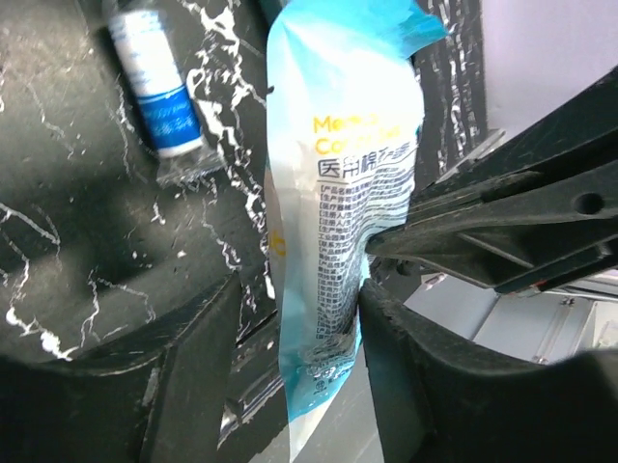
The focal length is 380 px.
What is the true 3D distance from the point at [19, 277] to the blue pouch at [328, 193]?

roughly 20.5 centimetres

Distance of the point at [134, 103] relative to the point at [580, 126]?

roughly 24.0 centimetres

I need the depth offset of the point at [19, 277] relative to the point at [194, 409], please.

roughly 12.9 centimetres

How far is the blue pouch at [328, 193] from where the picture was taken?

roughly 9.6 centimetres

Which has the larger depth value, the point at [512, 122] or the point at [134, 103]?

the point at [512, 122]

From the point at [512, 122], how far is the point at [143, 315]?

roughly 69.2 centimetres

